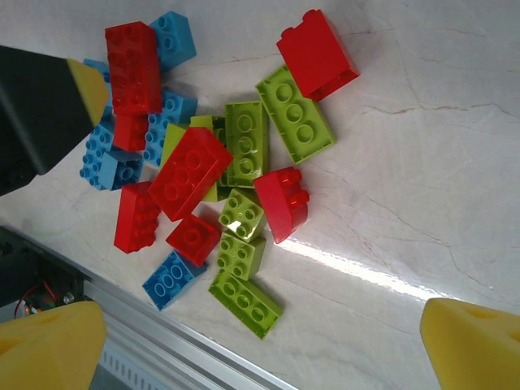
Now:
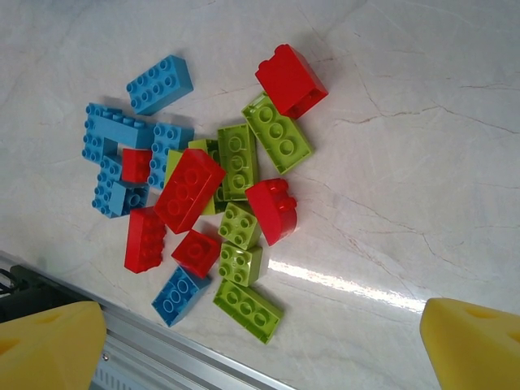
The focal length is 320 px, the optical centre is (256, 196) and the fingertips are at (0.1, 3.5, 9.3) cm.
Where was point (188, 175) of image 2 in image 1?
[189, 157]
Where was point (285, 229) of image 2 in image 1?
[294, 225]
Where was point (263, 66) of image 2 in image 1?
[287, 34]
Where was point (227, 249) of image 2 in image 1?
[228, 239]
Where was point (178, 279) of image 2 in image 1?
[172, 264]
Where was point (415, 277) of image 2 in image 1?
[433, 290]
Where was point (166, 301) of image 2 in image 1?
[157, 284]
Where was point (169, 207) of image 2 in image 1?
[166, 191]
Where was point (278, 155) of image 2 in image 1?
[293, 141]
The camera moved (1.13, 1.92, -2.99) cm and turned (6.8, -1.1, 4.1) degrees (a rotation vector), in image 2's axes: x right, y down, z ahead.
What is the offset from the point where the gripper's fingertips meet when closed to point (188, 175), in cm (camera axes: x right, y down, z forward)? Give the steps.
Same point in image 1: (189, 157)
Lens distortion: small
Corrected for the turn = (189, 157) rotated by (-6.8, 1.1, -4.1) degrees = (195, 200)
Shift in y = 200 - 175 = 25 px
Pixels from centre = 200 - 196 = 4 px
Depth = (focal length * move down - pixels from centre * move ahead) / shift = (320 * 1.92 - 4 * (-2.99)) / 25 = (614.4 - (-11.96)) / 25 = 626.36 / 25 = 25.1 cm
Right of the camera = (x - centre x) * depth / focal length = (188 - 256) * 25.1 / 320 = -5.3 cm
Down from the camera = (y - centre y) * depth / focal length = (175 - 196) * 25.1 / 320 = -1.6 cm
Offset = (right, down, depth) - fingertips = (-5.3, -1.6, 25.1) - (0.1, 3.5, 9.3) = (-5.4, -5.1, 15.8) cm
Between the fingers? no
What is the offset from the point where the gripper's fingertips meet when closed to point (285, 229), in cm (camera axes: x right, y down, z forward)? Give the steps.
Same point in image 1: (294, 225)
Lens distortion: small
Corrected for the turn = (294, 225) rotated by (-6.8, 1.1, -4.1) degrees = (304, 261)
Shift in y = 261 - 229 = 32 px
Pixels from centre = 261 - 196 = 65 px
Depth = (focal length * move down - pixels from centre * move ahead) / shift = (320 * 1.92 - 65 * (-2.99)) / 32 = (614.4 - (-194.35)) / 32 = 808.75 / 32 = 25.3 cm
Right of the camera = (x - centre x) * depth / focal length = (285 - 256) * 25.3 / 320 = 2.3 cm
Down from the camera = (y - centre y) * depth / focal length = (229 - 196) * 25.3 / 320 = 2.6 cm
Offset = (right, down, depth) - fingertips = (2.3, 2.6, 25.3) - (0.1, 3.5, 9.3) = (2.2, -0.9, 16.0) cm
Between the fingers? no
